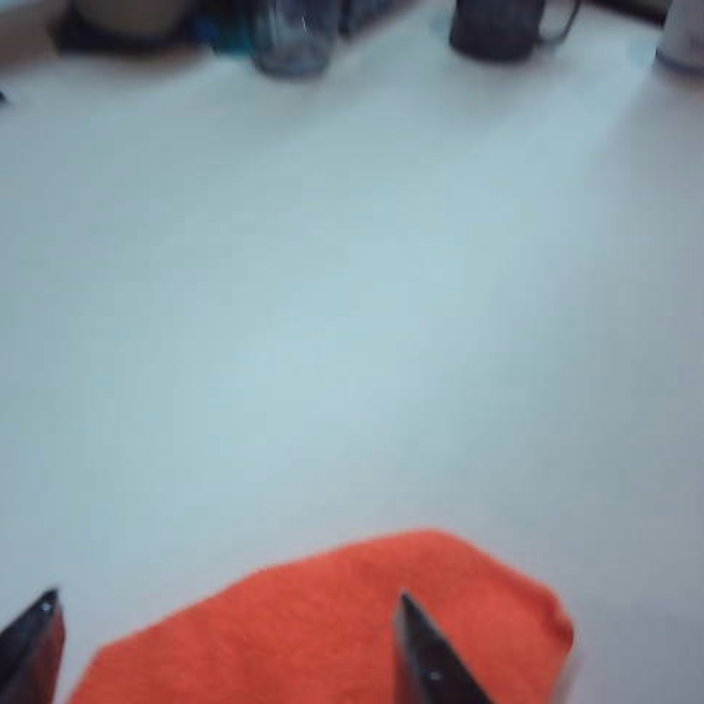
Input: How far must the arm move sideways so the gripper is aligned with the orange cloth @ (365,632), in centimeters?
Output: right by 3.5 centimeters
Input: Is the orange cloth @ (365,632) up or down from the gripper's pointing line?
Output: down
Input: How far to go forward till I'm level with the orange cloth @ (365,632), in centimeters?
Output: 9.8 centimeters
